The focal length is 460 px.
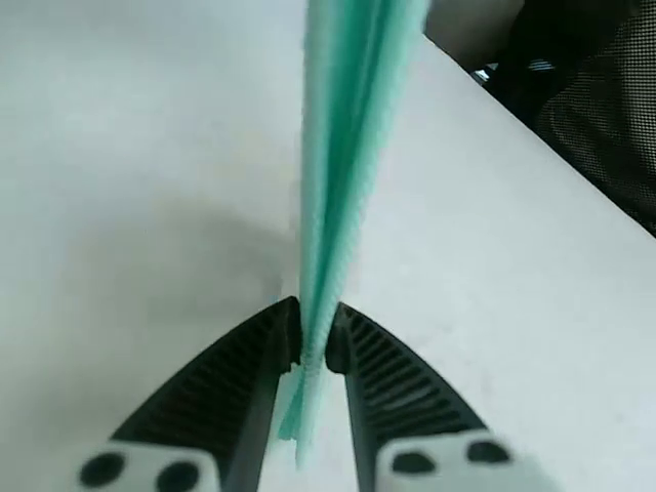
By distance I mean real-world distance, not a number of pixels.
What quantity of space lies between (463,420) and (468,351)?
0.613ft

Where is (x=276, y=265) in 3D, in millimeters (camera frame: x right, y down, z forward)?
(-34, 11, 252)

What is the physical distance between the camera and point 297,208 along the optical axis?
0.282 metres

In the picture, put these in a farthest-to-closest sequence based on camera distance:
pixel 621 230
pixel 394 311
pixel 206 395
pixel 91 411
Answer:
pixel 621 230 > pixel 394 311 > pixel 91 411 > pixel 206 395

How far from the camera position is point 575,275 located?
0.336 m

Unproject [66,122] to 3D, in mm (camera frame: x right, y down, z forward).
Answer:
(-153, -69, 260)

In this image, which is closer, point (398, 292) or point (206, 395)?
point (206, 395)

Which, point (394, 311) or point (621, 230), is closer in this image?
point (394, 311)

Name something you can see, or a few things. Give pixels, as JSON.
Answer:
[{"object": "pouch", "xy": [347, 123]}]

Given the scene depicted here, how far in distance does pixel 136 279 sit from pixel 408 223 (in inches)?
6.66

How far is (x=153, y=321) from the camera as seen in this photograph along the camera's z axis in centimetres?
21.3

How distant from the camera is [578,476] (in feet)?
0.793

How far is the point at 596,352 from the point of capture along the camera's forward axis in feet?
0.976

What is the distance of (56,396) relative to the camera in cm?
18.3

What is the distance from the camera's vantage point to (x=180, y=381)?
3.80 inches

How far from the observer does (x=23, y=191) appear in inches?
8.96

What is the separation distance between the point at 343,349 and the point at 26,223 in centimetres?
18.5

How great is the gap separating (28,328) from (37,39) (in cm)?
19.8
